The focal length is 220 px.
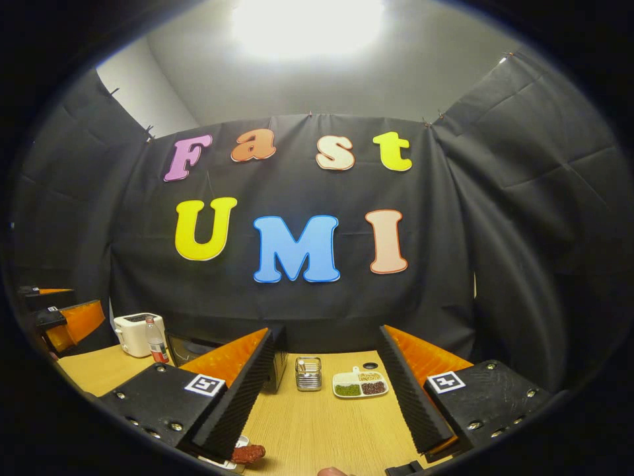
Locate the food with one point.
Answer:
(248, 453)

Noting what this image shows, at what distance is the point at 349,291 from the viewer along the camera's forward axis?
2.650 feet

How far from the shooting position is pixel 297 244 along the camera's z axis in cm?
85.0

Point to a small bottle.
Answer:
(152, 340)

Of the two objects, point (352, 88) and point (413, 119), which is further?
point (352, 88)

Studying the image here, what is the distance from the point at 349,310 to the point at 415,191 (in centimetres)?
68.8

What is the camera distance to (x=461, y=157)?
2.697 ft

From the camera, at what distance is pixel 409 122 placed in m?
1.082

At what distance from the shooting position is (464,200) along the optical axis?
81.7 cm

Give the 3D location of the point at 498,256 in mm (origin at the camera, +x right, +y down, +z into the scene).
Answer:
(714, 79, 611)

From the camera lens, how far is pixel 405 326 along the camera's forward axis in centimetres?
76.1

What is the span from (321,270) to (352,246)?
16.8 cm

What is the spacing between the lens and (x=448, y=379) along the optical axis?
0.059 metres

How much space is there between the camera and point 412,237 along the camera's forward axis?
86.1 cm

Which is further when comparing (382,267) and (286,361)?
(382,267)

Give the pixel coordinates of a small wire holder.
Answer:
(308, 373)

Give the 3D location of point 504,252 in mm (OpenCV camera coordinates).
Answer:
(726, 57, 586)

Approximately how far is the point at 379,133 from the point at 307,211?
27.25 inches

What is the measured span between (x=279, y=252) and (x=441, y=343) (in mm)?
825

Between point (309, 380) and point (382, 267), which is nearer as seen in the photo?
point (309, 380)
